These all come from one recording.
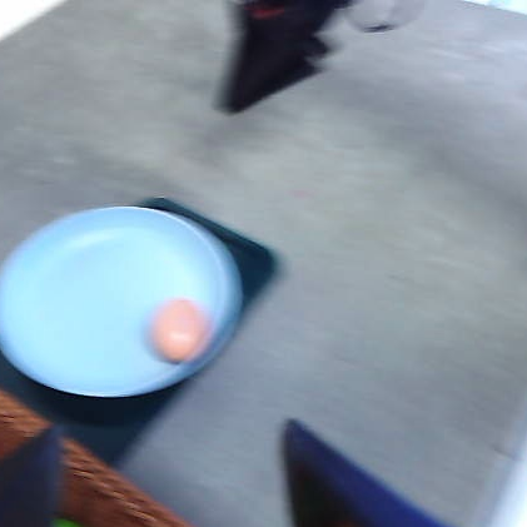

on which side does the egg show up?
Left
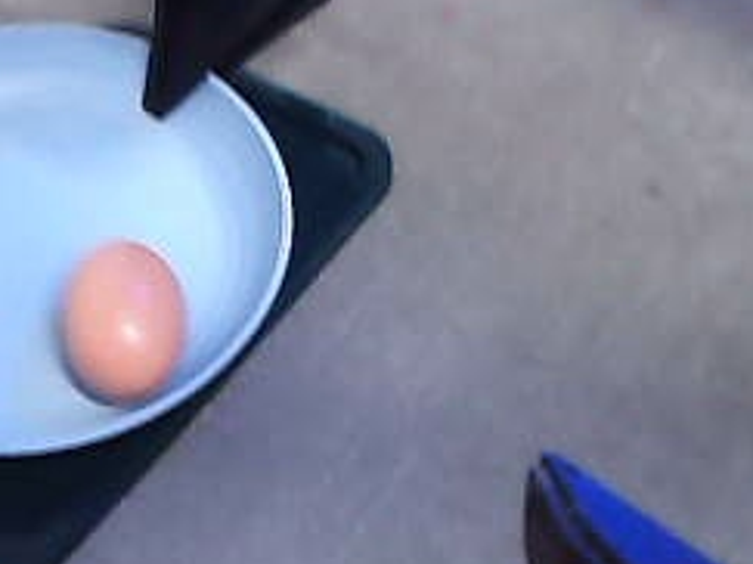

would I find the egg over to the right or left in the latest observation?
Left
